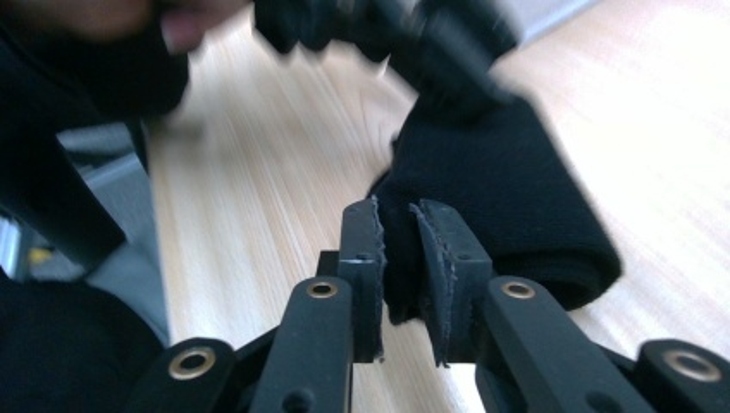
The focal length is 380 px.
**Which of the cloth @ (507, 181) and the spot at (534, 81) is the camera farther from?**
The spot at (534, 81).

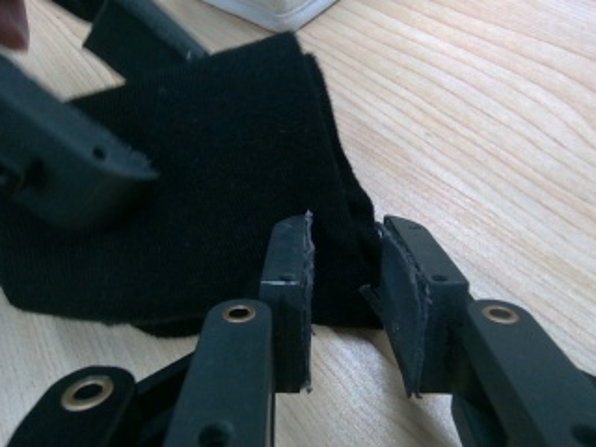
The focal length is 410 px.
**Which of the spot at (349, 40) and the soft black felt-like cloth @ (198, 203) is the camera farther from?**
The spot at (349, 40).

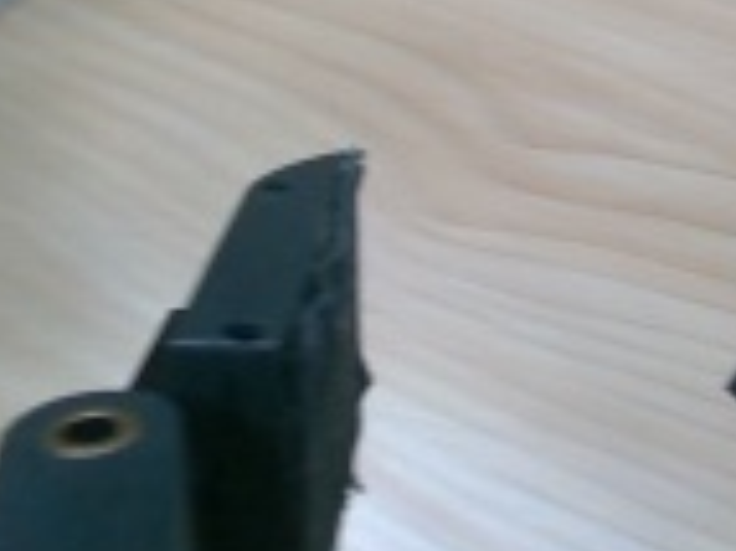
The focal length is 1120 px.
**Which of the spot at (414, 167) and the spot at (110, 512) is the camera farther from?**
The spot at (414, 167).

